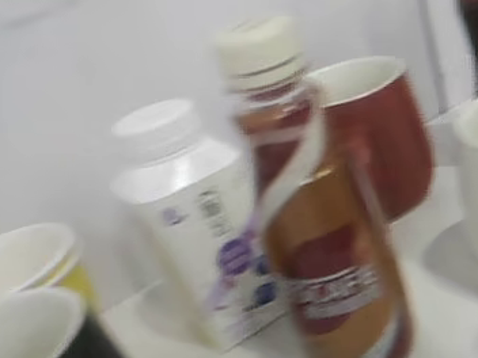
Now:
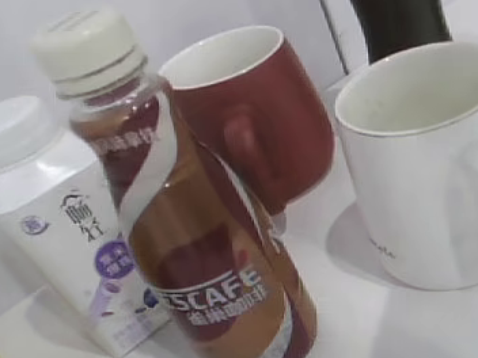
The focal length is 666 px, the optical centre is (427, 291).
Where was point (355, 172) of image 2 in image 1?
[468, 188]
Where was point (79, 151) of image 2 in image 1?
[219, 153]
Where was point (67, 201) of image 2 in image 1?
[202, 197]
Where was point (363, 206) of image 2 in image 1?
[470, 223]
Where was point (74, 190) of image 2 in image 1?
[211, 187]
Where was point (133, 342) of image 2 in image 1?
[239, 338]
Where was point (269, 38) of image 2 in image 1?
[390, 67]
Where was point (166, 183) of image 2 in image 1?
[306, 179]
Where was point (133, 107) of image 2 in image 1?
[288, 107]
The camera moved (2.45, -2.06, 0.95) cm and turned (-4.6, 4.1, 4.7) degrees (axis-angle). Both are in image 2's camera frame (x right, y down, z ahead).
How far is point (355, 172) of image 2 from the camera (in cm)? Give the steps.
Same point in image 1: (468, 188)
Lens distortion: small
Corrected for the turn = (468, 188) rotated by (4.6, -4.1, -4.7) degrees = (410, 132)
Shift in x = 410 - 355 = 55 px
Pixels from centre = 410 - 427 = -17 px
Depth = (focal length · move right - pixels from centre · move ahead) / shift = (666 · 2.45 - (-17) · 0.95) / 55 = (1631.7 - (-16.15)) / 55 = 1647.85 / 55 = 30.0 cm
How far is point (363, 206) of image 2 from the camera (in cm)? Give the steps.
Same point in image 1: (470, 223)
Lens distortion: small
Corrected for the turn = (470, 223) rotated by (4.6, -4.1, -4.7) degrees = (415, 167)
Shift in x = 415 - 363 = 52 px
Pixels from centre = 415 - 427 = -12 px
Depth = (focal length · move right - pixels from centre · move ahead) / shift = (666 · 2.45 - (-12) · 0.95) / 52 = (1631.7 - (-11.4)) / 52 = 1643.1 / 52 = 31.6 cm
